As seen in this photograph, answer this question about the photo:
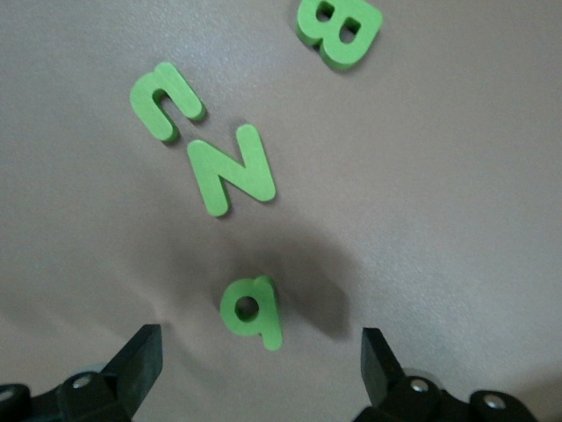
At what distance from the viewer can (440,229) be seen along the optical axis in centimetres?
15.4

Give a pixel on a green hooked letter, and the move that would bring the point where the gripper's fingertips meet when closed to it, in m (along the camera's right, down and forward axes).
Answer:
(182, 90), offset (-0.029, -0.111, -0.032)

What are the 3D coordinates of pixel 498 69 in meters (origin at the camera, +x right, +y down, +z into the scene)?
(0.092, -0.063, 0.145)

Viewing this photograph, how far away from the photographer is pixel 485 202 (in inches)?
6.05

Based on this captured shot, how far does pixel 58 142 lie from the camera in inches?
5.47

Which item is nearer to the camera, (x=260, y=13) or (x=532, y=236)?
(x=260, y=13)

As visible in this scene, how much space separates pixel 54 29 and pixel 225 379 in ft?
0.54

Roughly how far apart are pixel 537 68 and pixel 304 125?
0.10 metres

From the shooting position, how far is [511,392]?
170 millimetres

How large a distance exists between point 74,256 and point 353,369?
138 mm

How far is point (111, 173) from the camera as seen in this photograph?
142mm

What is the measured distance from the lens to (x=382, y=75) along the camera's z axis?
142 millimetres

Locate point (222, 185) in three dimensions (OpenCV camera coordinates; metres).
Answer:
(-0.025, -0.012, 0.140)

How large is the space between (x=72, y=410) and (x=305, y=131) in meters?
0.12

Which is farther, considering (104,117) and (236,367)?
(236,367)

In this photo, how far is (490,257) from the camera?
15.8 centimetres

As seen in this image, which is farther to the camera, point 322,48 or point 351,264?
point 351,264

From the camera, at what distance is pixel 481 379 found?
0.17 m
